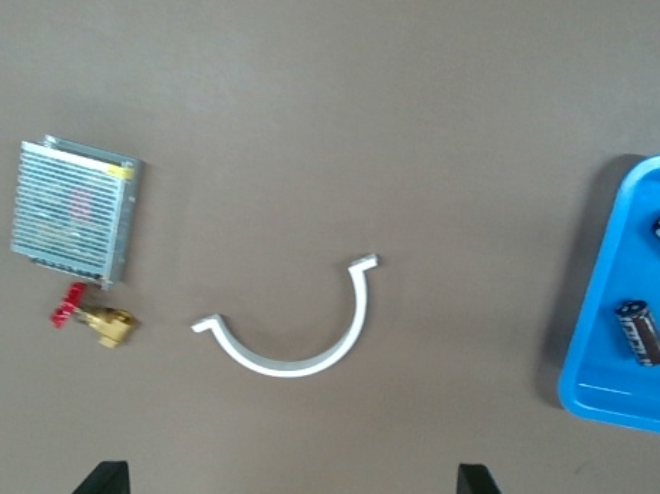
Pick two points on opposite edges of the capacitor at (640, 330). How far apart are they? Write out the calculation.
Physical size ≈ 6.8 cm
Opposite edges: (627, 300), (656, 364)
Size in the image = √((656 - 627)² + (364 - 300)²) = 70 px
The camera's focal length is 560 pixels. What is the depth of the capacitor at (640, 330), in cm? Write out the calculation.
Depth = focal length × physical size / size in the image = 560 × 6.8 / 70 = 54.4 cm
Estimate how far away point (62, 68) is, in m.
0.534
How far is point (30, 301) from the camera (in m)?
0.596
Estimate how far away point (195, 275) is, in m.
0.577
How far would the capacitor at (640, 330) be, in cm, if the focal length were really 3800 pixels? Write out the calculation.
Depth = focal length × physical size / size in the image = 3800 × 6.8 / 70 = 369.1 cm
